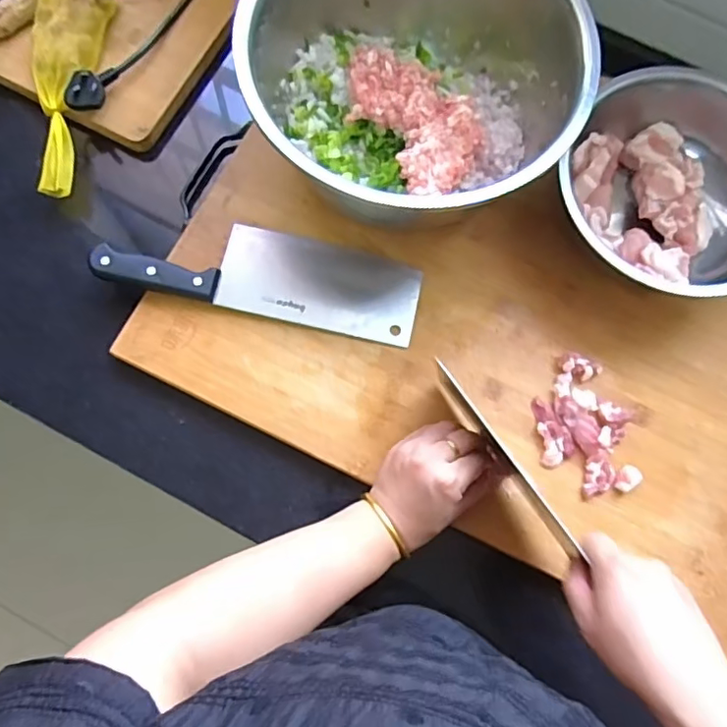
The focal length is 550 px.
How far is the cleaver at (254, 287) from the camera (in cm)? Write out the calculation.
Endpoints: (98, 245), (415, 316)
Actual span ≈ 28.9 cm
Span in the image = √((415 − 98)² + (316 − 245)²) = 325 px
Distance from the camera = focal length × actual span ÷ span in the image = 550 × 28.9 ÷ 325 = 48.9 cm
